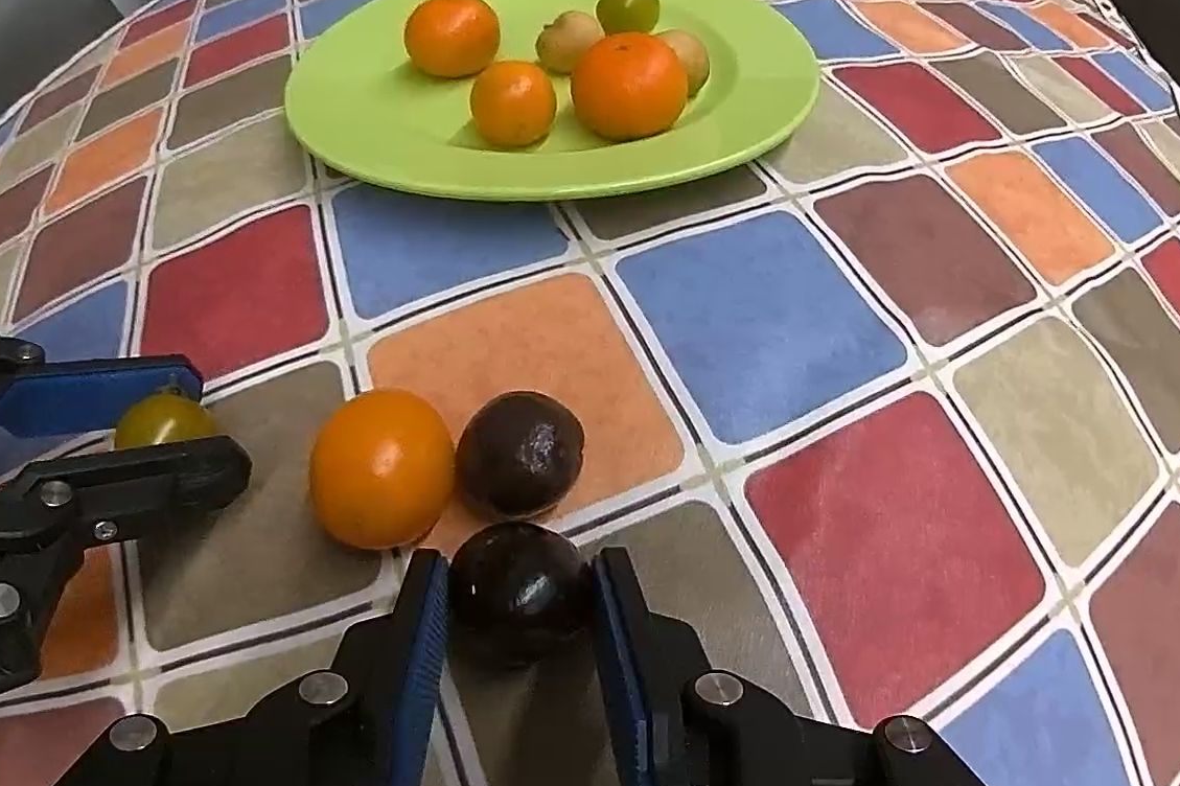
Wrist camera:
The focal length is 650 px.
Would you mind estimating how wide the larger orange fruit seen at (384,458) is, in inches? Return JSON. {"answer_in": 1.2}
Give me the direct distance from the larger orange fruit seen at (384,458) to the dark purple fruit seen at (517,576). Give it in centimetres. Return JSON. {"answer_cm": 3.8}
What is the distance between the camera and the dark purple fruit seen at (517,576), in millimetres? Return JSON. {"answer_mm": 108}
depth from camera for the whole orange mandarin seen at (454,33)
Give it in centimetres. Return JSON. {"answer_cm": 22.8}
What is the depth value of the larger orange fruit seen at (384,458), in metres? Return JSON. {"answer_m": 0.128}
